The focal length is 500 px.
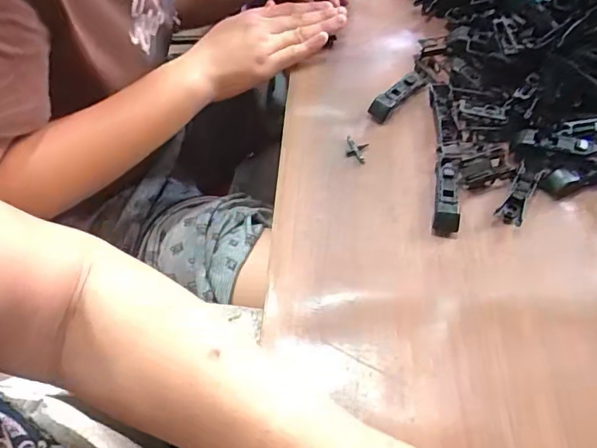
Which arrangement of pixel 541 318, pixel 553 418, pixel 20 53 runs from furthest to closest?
pixel 20 53
pixel 541 318
pixel 553 418

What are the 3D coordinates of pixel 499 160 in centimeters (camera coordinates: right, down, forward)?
(16.3, -5.2, 40.5)

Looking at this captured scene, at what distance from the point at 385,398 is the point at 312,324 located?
66 millimetres

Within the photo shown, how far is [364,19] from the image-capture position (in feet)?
1.839

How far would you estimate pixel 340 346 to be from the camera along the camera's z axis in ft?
1.072

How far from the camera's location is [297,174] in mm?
415

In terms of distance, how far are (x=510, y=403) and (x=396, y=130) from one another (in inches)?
9.46

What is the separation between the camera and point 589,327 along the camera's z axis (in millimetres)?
346

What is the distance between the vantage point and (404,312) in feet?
1.122

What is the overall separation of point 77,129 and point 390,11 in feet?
1.180

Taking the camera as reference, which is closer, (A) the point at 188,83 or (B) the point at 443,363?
(B) the point at 443,363

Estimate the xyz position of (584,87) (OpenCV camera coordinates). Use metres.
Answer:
(0.233, -0.111, 0.408)

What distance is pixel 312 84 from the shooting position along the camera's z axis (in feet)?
1.590

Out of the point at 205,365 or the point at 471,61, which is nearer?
the point at 205,365

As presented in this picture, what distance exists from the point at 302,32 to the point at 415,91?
127 mm

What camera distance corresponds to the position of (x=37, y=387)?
38.9 cm

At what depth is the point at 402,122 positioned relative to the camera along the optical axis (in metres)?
0.449

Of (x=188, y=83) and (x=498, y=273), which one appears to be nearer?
(x=498, y=273)

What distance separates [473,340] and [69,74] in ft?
1.270

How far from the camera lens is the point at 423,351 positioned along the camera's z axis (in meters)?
0.326

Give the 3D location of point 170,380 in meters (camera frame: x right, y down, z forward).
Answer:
(-0.061, 0.074, 0.237)

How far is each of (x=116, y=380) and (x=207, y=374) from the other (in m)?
0.047

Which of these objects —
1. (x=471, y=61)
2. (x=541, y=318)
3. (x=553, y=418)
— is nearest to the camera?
(x=553, y=418)
